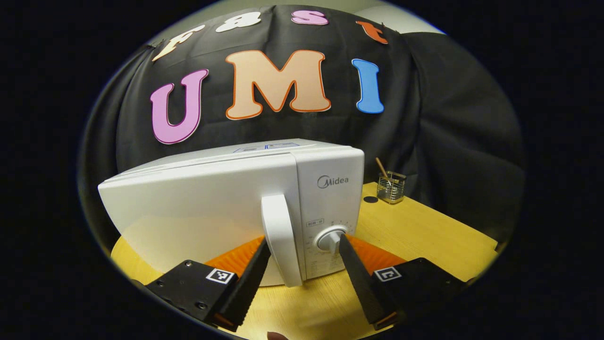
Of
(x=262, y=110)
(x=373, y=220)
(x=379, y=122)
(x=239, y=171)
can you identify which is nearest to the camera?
(x=239, y=171)

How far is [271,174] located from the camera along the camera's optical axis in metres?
0.115

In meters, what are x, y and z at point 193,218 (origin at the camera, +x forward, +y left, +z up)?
(0.110, 0.103, -0.050)

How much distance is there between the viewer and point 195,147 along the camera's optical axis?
0.413m

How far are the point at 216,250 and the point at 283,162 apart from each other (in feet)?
0.432

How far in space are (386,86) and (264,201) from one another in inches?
27.76

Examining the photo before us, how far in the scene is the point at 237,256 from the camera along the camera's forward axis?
93mm

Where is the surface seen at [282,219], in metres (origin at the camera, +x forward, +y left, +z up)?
(0.102, 0.014, -0.038)

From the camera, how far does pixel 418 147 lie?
0.624 meters

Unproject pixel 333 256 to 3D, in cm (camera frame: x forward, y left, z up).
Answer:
(16.8, -4.1, -12.6)

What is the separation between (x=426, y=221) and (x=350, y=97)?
1.744 ft

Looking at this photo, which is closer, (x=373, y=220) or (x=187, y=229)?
(x=187, y=229)

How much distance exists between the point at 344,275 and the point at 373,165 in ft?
1.685

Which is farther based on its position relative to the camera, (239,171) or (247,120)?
(247,120)

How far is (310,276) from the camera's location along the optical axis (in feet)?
0.579

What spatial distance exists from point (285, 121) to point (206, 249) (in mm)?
440

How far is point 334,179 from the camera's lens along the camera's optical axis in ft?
0.425

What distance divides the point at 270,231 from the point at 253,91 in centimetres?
46.4

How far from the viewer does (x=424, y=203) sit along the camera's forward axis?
0.688 m

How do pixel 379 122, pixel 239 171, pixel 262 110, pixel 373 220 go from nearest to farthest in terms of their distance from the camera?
pixel 239 171
pixel 373 220
pixel 262 110
pixel 379 122

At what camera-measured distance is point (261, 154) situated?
13.3cm

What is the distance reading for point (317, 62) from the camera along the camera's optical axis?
1.291 ft

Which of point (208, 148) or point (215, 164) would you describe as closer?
point (215, 164)
